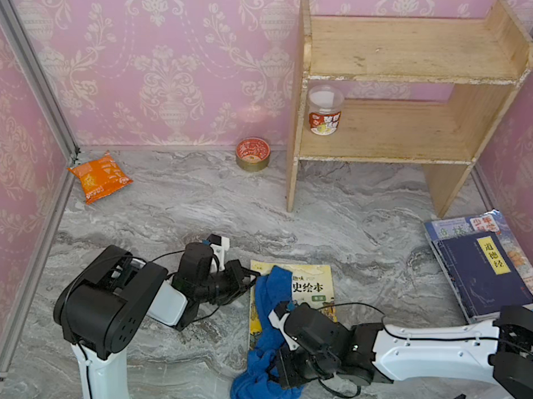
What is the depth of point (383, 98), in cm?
113.9
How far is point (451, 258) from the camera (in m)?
0.94
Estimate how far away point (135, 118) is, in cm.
119.6
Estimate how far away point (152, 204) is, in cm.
110.3
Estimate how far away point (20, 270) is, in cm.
101.5
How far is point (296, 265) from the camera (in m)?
0.98
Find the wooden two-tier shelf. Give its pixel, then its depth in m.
(497, 51), 0.810 m
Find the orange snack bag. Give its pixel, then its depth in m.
(100, 177), 1.115 m
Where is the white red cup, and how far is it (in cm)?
(325, 101), 94.9 cm
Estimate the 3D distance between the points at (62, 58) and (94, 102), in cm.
14.3
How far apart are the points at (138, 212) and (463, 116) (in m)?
0.82
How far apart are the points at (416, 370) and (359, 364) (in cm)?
7.9
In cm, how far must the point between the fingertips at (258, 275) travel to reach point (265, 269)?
2.0
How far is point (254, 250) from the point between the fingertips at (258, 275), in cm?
7.4
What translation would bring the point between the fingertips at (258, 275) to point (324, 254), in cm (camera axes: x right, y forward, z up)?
16.0, 5.0, 4.1
